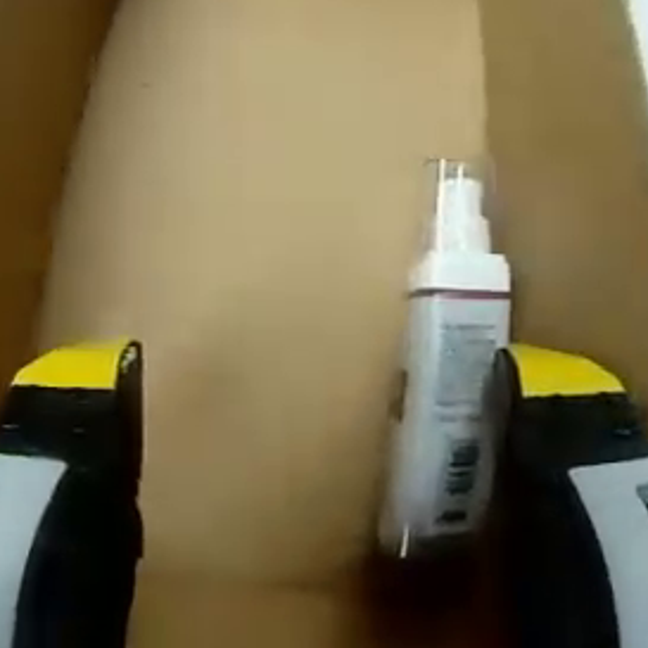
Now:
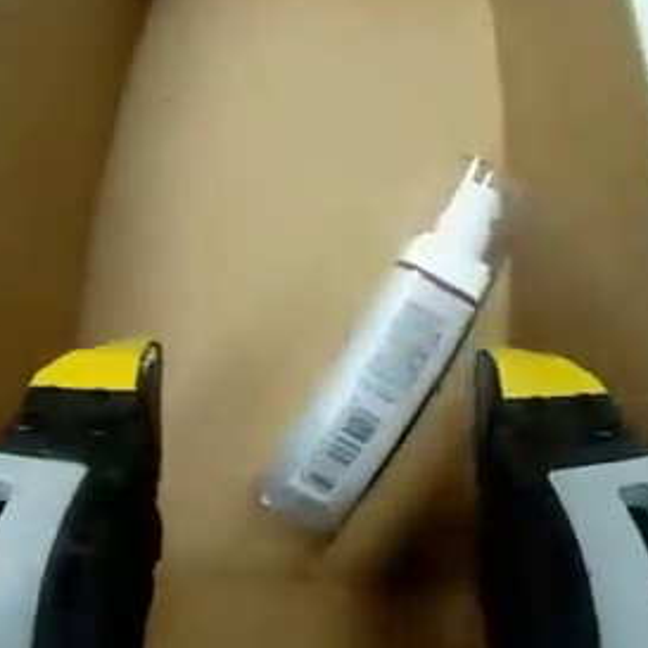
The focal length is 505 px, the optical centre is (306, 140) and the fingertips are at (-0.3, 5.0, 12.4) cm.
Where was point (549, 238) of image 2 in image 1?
[534, 244]
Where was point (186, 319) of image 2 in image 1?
[157, 314]
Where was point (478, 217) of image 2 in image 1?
[468, 209]
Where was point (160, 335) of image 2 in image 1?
[138, 334]
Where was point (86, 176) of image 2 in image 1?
[53, 163]
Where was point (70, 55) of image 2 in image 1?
[39, 36]
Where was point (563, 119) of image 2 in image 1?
[551, 122]
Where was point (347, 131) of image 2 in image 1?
[326, 125]
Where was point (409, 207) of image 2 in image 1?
[393, 207]
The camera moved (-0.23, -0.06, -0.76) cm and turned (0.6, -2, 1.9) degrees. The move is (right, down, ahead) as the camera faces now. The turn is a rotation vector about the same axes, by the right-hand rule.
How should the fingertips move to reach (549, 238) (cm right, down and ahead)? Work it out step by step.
Same point in image 1: (534, 244)
Lens distortion: too large to triangulate
Depth by eye ≈ 13.3 cm
Right of the camera ≈ 7.1 cm
Down from the camera ≈ 2.9 cm
Offset = (right, down, depth) − fingertips = (7.1, 2.9, 13.3) − (-0.3, 5.0, 12.4) = (7.4, -2.1, 0.9) cm
Between the fingers? no
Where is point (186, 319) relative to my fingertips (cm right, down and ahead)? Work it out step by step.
Same point in image 1: (157, 314)
Lens distortion: too large to triangulate
Depth by eye ≈ 15.4 cm
Right of the camera ≈ -3.9 cm
Down from the camera ≈ 5.8 cm
Offset = (right, down, depth) − fingertips = (-3.9, 5.8, 15.4) − (-0.3, 5.0, 12.4) = (-3.6, 0.8, 3.0) cm
Between the fingers? no
